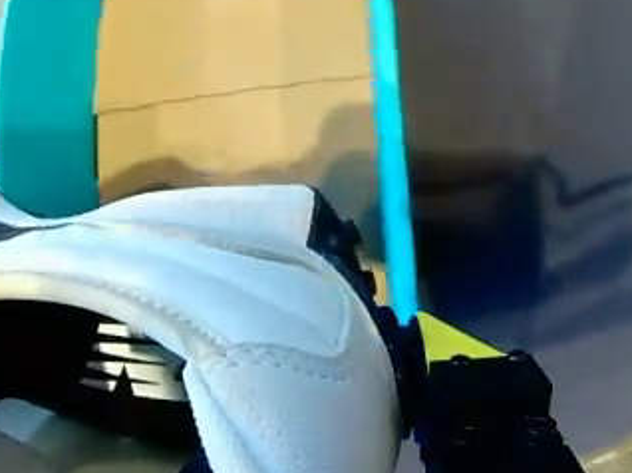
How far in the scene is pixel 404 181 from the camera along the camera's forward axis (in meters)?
0.215

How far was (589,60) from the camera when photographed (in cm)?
31.0

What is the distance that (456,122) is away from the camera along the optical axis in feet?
1.108

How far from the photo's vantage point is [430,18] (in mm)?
325

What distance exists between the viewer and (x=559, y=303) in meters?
0.352

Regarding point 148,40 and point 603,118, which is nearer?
point 603,118

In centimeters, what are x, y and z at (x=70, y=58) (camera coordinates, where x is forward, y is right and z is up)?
(32.8, -24.3, 15.3)

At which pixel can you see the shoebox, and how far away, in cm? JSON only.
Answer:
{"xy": [42, 88], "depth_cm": 29.8}

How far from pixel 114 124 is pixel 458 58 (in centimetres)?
33.3

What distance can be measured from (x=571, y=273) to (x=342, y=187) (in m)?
0.231

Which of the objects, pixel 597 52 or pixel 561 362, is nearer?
pixel 597 52

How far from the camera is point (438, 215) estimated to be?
35.3cm

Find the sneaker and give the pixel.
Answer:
(245, 344)

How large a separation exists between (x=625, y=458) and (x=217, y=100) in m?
1.803

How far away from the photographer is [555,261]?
34.6 cm

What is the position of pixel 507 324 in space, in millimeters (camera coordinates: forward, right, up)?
(362, 175, -90)

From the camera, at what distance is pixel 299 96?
13.63 inches

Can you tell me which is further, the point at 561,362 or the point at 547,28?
the point at 561,362

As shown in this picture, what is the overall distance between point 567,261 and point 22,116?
498mm
